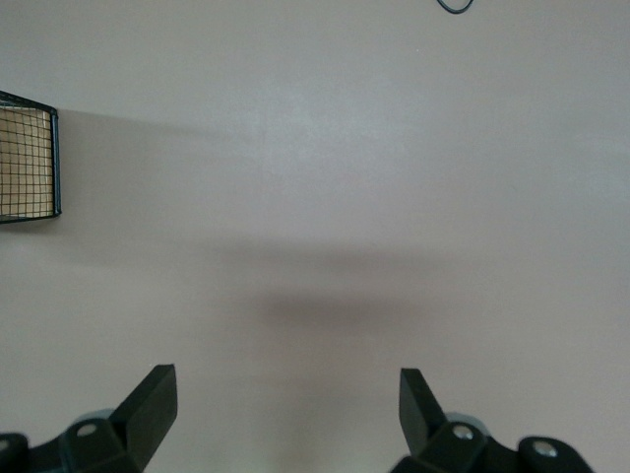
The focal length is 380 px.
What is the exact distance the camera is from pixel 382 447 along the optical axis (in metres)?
0.62

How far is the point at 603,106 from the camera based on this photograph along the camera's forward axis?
0.54 metres

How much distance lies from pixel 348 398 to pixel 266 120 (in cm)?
44.8

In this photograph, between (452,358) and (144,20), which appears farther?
(452,358)

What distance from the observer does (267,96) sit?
0.54 meters

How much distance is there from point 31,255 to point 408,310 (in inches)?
22.96

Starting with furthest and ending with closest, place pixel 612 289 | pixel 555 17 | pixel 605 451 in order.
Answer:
pixel 605 451
pixel 612 289
pixel 555 17

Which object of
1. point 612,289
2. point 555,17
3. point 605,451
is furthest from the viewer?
point 605,451

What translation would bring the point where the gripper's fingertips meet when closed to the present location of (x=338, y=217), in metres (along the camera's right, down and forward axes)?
(0.041, -0.091, 0.404)

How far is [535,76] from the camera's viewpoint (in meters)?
0.54

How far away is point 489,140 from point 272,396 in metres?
0.51

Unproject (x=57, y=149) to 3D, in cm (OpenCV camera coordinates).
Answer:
(-37.9, -12.9, 55.0)

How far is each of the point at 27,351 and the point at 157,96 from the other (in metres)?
0.45

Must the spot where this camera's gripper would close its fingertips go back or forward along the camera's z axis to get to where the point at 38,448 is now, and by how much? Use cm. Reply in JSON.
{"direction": "back", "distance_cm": 5.7}

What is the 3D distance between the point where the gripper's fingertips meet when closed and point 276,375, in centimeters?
47.1

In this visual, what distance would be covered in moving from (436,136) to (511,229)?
18.0 centimetres

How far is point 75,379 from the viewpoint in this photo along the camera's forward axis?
604 mm

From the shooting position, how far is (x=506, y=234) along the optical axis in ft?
1.87

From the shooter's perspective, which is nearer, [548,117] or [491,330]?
[548,117]

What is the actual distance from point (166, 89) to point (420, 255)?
44.3 cm

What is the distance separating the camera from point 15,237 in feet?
1.87

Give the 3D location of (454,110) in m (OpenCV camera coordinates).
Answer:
(0.197, -0.183, 0.545)

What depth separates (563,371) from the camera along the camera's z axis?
60.3 cm

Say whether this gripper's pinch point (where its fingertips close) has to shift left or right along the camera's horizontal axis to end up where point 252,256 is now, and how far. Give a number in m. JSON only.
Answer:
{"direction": "left", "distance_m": 0.087}

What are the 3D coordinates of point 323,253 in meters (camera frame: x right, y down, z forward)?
(0.009, 0.024, 0.575)

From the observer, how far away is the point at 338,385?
0.61 metres
